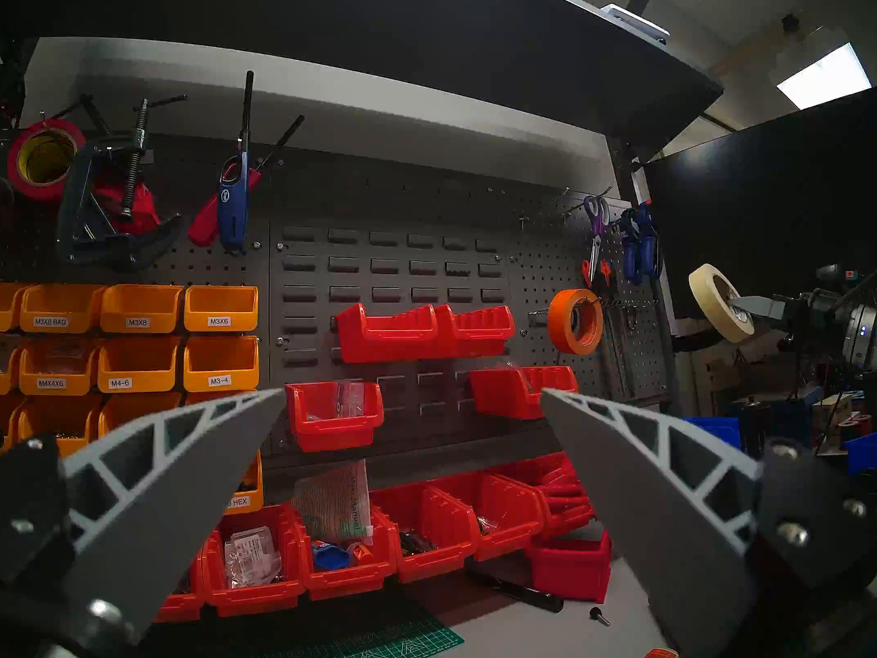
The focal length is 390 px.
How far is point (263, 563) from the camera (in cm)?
43.3
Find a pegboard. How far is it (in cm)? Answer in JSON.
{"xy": [528, 289], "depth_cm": 80.9}
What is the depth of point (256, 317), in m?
0.52
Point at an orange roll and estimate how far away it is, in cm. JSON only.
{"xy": [570, 323], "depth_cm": 67.4}
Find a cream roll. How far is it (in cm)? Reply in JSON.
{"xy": [705, 303], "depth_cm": 47.9}
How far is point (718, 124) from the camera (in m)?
1.30
